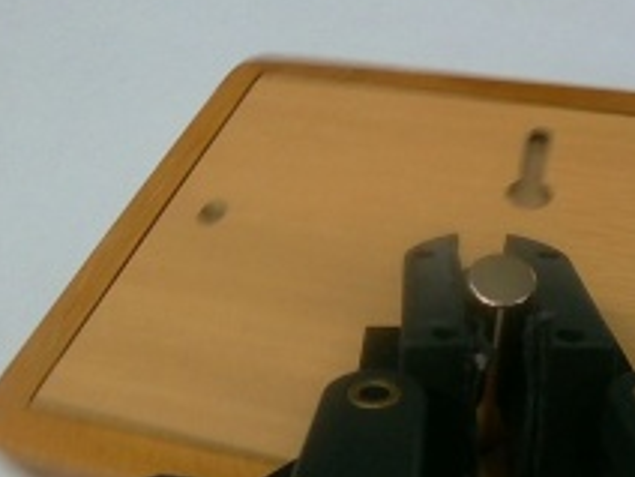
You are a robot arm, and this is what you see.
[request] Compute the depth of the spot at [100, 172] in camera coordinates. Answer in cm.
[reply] 20.5
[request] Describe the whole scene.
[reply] A flat wooden board with rounded corners and a darker raised border lies on a pale surface. It has a small round hole and a keyhole-shaped slot. In front of it, a black gripper has a round-topped metal pin between its jaws.
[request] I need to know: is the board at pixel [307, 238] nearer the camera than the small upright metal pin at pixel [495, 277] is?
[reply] No
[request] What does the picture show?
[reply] A black gripper with a shiny round-topped metal pin between its jaws, above a wooden board with holes in it.
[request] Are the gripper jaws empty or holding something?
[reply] Holding something
